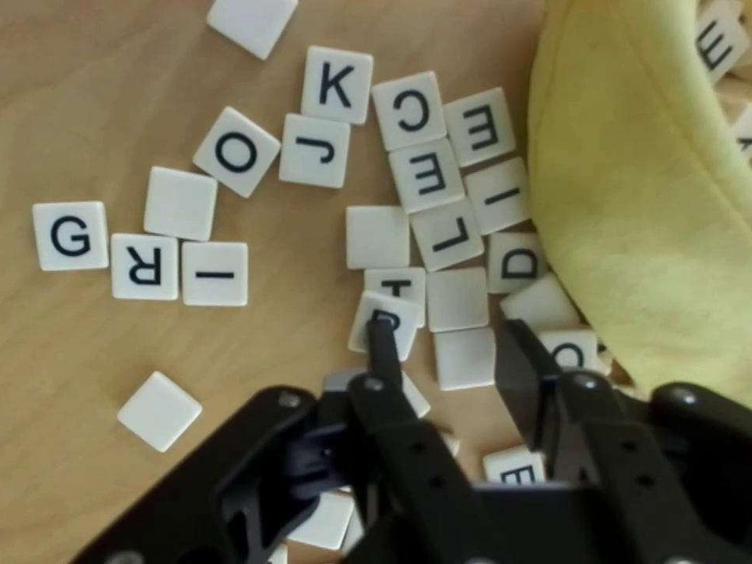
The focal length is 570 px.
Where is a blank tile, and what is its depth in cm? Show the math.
Pixel: (159, 412)
Endpoints: (135, 392), (183, 432)
Apparent size = sqrt((183 - 135)^2 + (432 - 392)^2) = 62 px
Real size: about 1.9 cm
Distance = focal length * real size / apparent size = 570 * 1.9 / 62 = 17.5 cm
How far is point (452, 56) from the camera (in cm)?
16.8
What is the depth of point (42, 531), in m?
0.185
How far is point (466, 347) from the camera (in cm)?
18.2
